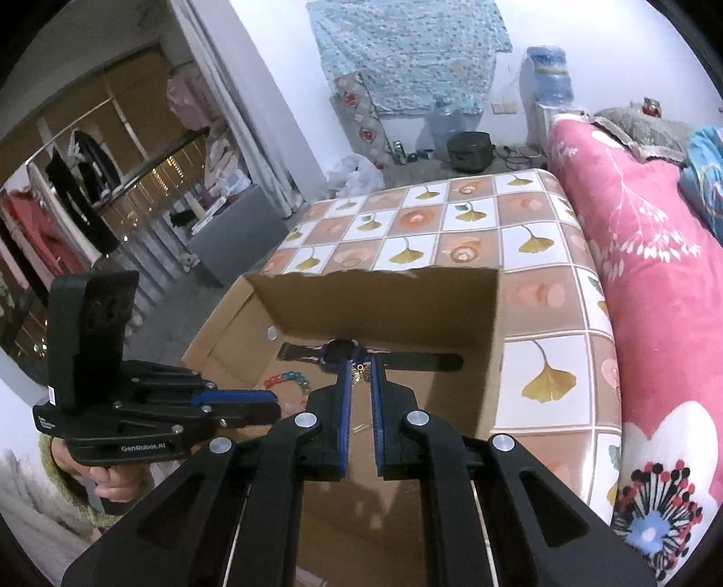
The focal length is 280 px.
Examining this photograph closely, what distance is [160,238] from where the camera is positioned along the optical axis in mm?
1996

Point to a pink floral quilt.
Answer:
[632, 235]

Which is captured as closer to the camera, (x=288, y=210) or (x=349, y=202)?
(x=349, y=202)

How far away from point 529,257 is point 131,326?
106.30 inches

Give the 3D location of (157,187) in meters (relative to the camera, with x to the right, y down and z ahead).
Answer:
(-1.837, -1.014, 1.876)

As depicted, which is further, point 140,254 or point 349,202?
point 140,254

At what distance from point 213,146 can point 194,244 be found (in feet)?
3.10

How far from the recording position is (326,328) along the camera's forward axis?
0.34 meters

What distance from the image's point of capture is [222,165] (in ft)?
5.26

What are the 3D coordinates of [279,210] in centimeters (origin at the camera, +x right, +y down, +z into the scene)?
(-55.6, -61.6, 181.6)

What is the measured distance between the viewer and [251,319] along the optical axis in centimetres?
34.3

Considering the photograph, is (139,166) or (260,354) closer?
(260,354)

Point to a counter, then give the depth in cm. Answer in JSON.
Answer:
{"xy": [533, 253], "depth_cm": 30.8}

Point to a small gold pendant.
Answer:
(361,374)

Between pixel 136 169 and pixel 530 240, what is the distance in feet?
9.32

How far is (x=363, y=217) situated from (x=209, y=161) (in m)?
1.85

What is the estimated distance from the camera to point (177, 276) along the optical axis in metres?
2.18

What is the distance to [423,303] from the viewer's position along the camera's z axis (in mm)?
245

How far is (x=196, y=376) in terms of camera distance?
180 millimetres

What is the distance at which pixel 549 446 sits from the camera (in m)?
0.16
